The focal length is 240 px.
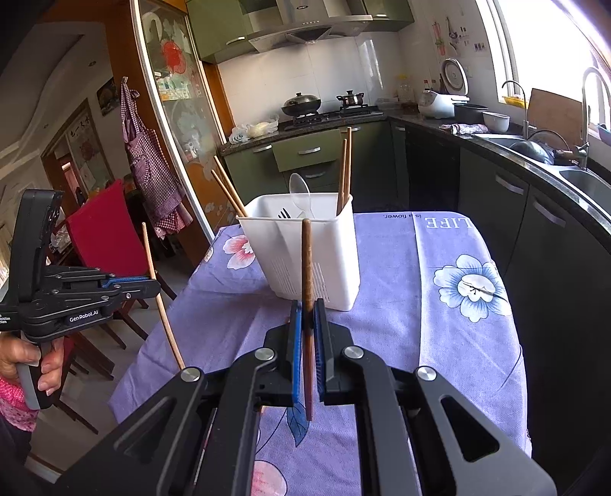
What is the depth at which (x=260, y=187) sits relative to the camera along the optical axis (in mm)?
1774

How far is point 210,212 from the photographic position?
138.4cm

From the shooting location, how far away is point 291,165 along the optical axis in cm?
155.9

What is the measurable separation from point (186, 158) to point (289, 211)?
120.1cm

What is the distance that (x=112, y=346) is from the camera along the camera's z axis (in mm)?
1281

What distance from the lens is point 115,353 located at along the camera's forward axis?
4.009ft

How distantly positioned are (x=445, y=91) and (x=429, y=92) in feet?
1.14

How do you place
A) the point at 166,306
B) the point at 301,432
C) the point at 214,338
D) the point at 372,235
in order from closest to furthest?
the point at 301,432 < the point at 214,338 < the point at 372,235 < the point at 166,306

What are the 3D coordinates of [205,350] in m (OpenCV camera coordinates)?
(-0.153, 0.154, 0.320)

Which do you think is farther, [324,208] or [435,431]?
[324,208]

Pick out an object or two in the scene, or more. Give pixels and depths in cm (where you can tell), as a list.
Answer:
- red chair (107,237): 89.3 cm
- darker chopstick (306,260)

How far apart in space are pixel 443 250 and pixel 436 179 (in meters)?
0.87

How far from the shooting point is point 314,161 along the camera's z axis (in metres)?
1.54

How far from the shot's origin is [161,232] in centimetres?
131.9

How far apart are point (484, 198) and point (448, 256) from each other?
1.793 ft

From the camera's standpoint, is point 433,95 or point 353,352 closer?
point 353,352

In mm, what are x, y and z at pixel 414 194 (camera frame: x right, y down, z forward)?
(732, -378, 1409)

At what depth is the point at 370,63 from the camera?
5.157 feet
